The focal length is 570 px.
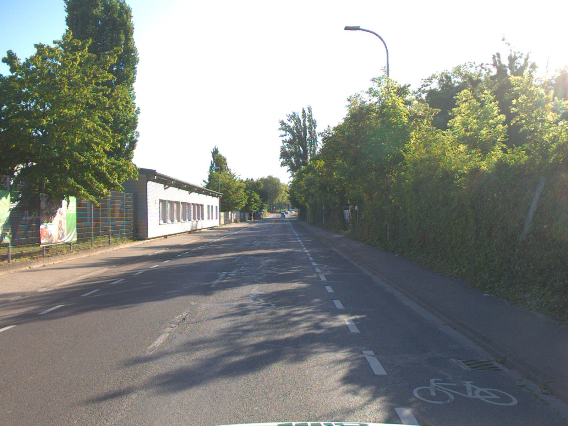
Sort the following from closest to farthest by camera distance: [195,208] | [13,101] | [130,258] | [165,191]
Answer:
1. [13,101]
2. [130,258]
3. [165,191]
4. [195,208]

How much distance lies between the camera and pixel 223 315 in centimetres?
846

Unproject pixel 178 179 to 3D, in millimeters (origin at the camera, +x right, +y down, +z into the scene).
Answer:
(-7265, -2162, 39353)

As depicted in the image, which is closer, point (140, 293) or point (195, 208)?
point (140, 293)

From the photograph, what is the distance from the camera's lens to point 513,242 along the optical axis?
1059 cm

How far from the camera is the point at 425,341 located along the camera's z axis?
6944 mm

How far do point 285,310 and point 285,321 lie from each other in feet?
3.21

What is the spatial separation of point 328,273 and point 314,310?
210 inches

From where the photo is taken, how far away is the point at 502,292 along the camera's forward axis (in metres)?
10.5

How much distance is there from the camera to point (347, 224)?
144 feet

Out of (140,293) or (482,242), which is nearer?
(140,293)

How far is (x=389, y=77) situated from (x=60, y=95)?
12.8 metres

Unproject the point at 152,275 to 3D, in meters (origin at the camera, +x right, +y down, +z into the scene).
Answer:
(-3.30, 1.50, 14.47)

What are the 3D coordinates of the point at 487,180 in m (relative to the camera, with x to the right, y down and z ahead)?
(4.13, -0.63, 11.59)

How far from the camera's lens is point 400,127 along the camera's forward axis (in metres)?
21.2

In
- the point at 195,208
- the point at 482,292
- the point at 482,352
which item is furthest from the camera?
the point at 195,208

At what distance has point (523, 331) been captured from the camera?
23.6ft

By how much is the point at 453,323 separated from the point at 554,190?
256 centimetres

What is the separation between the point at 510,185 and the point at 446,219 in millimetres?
4579

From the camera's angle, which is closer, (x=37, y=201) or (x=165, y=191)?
(x=37, y=201)

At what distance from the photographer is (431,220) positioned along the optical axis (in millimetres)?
16585

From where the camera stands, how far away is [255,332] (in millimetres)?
7251

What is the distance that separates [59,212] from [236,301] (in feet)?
43.1
